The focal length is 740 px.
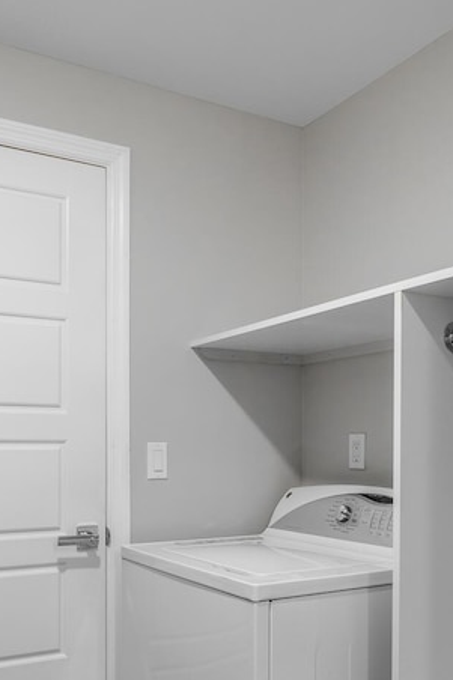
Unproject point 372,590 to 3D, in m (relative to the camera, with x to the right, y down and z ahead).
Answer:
(0.35, 0.60, 1.72)

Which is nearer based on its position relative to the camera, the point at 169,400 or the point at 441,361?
the point at 441,361

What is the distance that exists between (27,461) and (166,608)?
0.62 meters

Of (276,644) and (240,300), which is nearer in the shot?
(276,644)

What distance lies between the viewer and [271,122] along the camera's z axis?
281cm

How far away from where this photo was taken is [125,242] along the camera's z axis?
2400 millimetres

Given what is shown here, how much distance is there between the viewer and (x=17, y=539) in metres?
2.11

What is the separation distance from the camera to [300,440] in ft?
8.94

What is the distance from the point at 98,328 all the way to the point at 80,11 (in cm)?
87

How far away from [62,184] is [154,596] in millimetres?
1274

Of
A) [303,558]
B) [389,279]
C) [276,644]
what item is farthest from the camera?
[389,279]

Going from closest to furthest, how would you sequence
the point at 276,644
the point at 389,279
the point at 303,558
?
the point at 276,644, the point at 303,558, the point at 389,279

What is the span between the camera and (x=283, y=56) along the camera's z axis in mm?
2408

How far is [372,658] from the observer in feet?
5.58

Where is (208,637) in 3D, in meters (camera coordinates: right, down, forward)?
(-0.04, 0.72, 1.70)

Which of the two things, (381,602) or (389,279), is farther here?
(389,279)

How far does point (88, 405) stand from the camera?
2.29 meters

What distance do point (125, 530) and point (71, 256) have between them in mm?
868

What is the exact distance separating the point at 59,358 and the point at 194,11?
1.04m

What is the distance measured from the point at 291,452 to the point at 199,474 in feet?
1.33

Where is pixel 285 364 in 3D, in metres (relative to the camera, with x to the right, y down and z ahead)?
(0.21, 0.10, 2.71)

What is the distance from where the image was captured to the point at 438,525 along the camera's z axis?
163cm

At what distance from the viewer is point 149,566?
2.02 m
